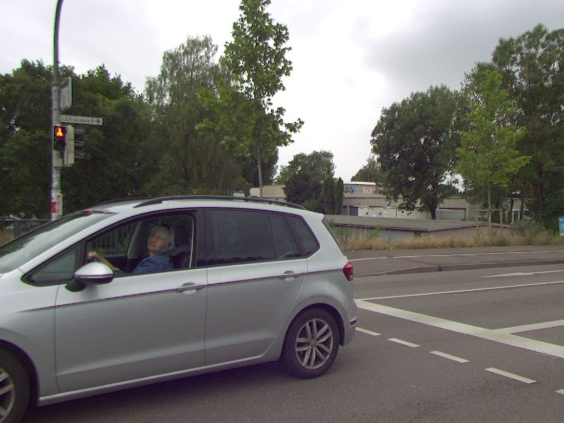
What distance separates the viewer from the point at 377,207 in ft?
223

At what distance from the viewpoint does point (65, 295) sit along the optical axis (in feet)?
12.3

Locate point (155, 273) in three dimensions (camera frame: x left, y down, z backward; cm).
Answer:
(93, 44, -408)

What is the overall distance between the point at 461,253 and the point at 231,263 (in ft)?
49.5

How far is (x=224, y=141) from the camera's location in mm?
17332

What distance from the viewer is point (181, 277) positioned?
4.23m

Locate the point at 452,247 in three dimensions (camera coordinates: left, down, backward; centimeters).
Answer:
(-634, 128, -2043)

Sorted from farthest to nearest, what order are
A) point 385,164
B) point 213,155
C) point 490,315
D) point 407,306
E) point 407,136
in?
point 385,164, point 407,136, point 213,155, point 407,306, point 490,315

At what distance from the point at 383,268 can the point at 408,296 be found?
426cm

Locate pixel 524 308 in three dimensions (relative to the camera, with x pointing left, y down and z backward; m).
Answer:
(-3.92, 1.51, -8.81)

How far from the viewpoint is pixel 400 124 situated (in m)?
51.4

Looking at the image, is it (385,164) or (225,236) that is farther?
(385,164)

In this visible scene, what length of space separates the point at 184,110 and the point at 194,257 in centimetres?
3639

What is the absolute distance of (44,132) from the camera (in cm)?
4038

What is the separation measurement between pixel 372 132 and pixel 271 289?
54.4 m

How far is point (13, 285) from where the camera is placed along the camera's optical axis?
12.1 feet

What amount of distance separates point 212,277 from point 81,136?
3652 cm

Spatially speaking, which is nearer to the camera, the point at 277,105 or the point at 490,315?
the point at 490,315

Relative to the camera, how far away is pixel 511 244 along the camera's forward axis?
22.6 meters

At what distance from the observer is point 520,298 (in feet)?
32.5

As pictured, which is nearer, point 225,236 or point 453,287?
point 225,236

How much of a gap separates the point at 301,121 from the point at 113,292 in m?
15.5

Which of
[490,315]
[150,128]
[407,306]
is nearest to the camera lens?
[490,315]
